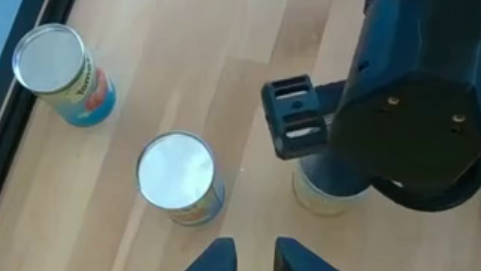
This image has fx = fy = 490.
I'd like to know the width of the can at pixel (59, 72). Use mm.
61

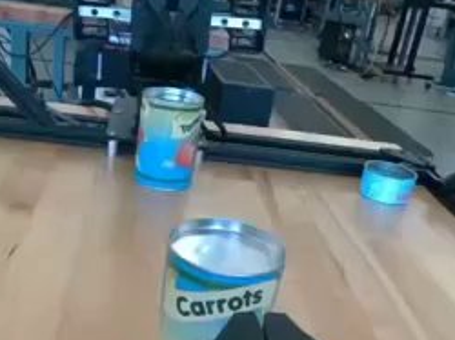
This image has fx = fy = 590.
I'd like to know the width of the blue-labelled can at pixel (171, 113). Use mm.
63

